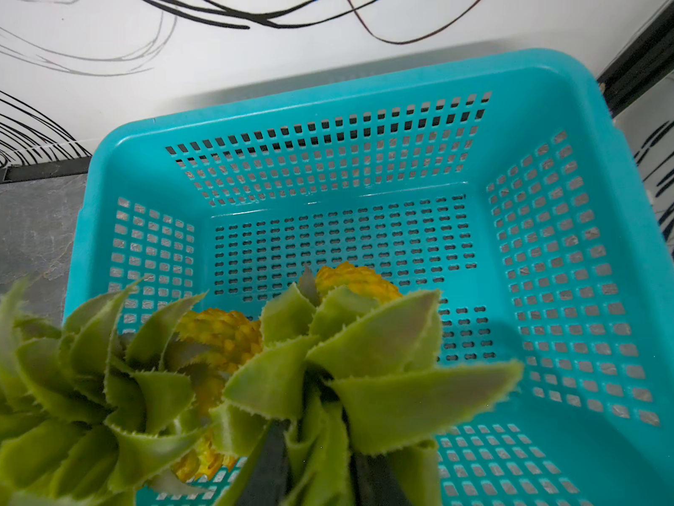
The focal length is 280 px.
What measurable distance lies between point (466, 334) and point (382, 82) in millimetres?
203

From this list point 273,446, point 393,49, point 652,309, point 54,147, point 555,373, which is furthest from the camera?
point 54,147

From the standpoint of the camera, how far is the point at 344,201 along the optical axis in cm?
29.0

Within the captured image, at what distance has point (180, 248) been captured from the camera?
0.263 meters

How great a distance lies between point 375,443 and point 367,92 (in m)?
0.196

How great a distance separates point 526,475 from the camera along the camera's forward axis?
17.3cm

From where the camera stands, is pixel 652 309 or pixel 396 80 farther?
pixel 396 80

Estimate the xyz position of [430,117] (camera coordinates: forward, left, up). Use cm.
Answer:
(21.7, -7.0, 9.5)

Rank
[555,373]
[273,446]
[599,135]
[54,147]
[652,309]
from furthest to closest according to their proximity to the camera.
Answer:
[54,147], [555,373], [599,135], [652,309], [273,446]

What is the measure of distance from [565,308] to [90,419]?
0.857ft

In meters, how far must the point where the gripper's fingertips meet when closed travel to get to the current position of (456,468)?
0.144

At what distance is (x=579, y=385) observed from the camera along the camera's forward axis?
195mm

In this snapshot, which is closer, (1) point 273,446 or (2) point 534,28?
(1) point 273,446

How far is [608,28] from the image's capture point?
261mm

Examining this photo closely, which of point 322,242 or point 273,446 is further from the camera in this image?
point 322,242

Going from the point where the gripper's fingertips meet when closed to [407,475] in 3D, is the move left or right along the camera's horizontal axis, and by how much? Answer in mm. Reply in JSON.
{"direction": "right", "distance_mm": 21}

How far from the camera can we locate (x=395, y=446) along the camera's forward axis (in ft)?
0.209

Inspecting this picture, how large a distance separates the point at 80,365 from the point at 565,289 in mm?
264

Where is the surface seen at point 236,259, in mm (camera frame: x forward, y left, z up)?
(285, 104, -6)

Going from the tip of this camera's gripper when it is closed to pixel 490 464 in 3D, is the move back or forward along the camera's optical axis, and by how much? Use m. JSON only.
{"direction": "forward", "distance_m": 0.090}

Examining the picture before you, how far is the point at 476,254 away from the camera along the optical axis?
26.8 centimetres

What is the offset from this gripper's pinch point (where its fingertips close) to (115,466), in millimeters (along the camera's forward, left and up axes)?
(-12, 63, -11)

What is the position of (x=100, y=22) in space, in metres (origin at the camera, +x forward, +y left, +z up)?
(0.216, 0.192, 0.174)

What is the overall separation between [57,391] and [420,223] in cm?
26.6

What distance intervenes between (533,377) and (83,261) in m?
0.343

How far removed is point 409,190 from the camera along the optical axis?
0.285 m

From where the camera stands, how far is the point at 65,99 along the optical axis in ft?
0.918
